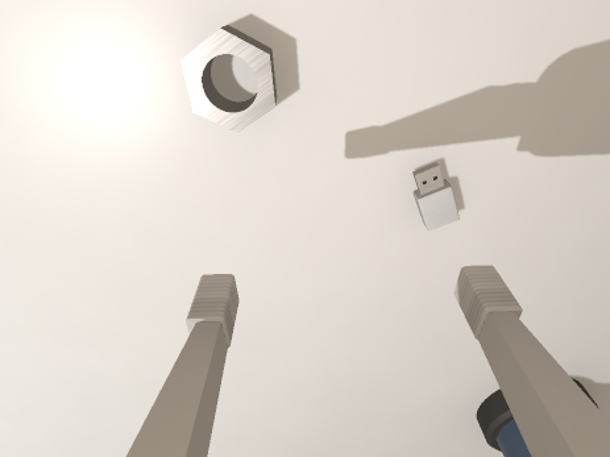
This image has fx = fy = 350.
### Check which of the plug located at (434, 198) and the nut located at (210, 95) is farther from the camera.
plug

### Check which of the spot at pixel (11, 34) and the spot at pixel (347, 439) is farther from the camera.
spot at pixel (347, 439)

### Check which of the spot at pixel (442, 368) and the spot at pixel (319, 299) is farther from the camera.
spot at pixel (442, 368)

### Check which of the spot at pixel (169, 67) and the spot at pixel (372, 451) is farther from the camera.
spot at pixel (372, 451)

